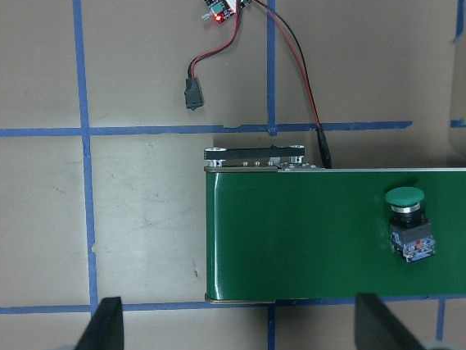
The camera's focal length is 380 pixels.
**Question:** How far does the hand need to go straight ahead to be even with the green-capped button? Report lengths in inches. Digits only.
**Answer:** 10.3

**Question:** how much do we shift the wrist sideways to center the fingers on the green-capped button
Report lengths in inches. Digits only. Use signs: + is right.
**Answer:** 8.0

